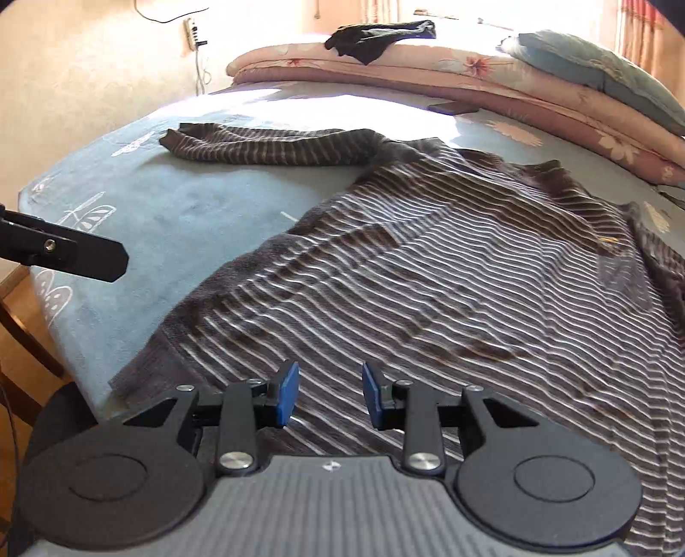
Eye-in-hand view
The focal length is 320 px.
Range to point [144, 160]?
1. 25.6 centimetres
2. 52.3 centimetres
2
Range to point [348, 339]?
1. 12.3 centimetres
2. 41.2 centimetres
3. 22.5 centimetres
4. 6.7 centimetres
3
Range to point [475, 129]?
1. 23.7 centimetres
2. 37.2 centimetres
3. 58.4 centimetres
3
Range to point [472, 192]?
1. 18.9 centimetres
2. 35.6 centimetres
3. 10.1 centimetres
2
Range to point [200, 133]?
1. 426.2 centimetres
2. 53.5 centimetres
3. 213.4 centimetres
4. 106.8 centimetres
2
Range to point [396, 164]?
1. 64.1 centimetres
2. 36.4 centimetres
2
